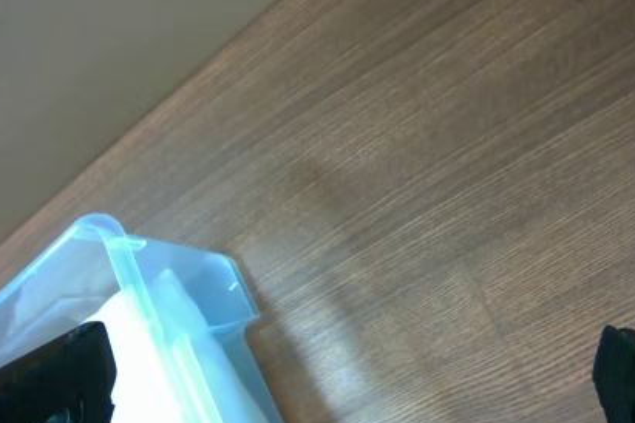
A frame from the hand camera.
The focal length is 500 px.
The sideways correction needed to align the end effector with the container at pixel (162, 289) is 13 cm left.
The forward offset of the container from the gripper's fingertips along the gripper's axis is 18 cm.
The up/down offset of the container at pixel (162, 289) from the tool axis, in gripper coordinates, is 13 cm down.
